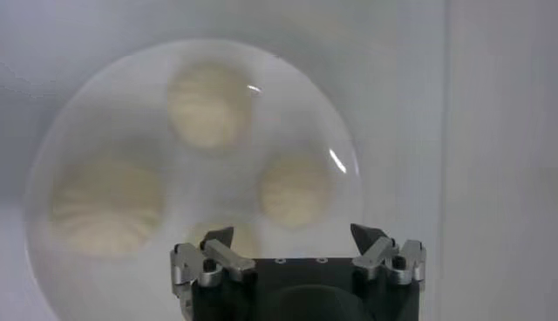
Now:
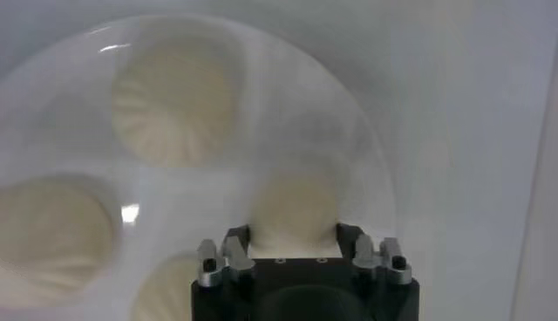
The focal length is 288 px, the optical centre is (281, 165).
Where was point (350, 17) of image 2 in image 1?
[323, 48]
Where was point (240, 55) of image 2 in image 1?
[257, 70]
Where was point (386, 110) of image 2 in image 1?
[350, 111]
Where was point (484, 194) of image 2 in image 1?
[417, 171]
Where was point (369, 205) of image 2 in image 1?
[345, 176]
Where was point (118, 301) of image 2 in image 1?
[166, 259]
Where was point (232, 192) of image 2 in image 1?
[250, 169]
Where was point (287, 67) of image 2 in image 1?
[288, 79]
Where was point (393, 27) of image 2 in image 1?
[350, 56]
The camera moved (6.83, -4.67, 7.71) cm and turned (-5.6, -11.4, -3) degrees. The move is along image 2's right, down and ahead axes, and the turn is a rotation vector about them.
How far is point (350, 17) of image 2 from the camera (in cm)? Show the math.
Same point in image 1: (323, 48)
Lens distortion: small
Corrected for the turn = (323, 48) rotated by (5.6, 11.4, 3) degrees = (395, 10)
Shift in x = 395 − 350 = 45 px
Pixels from centre = 395 − 281 = 114 px
Depth = (focal length × move right − pixels from centre × move ahead) ÷ shift = (288 × 6.83 − 114 × 7.71) ÷ 45 = (1967.04 − 878.94) ÷ 45 = 1088.1 ÷ 45 = 24.2 cm
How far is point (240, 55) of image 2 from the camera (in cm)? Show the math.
Same point in image 1: (257, 70)
Lens distortion: small
Corrected for the turn = (257, 70) rotated by (5.6, 11.4, 3) degrees = (321, 37)
Shift in x = 321 − 240 = 81 px
Pixels from centre = 321 − 281 = 40 px
Depth = (focal length × move right − pixels from centre × move ahead) ÷ shift = (288 × 6.83 − 40 × 7.71) ÷ 81 = (1967.04 − 308.4) ÷ 81 = 1658.64 ÷ 81 = 20.5 cm
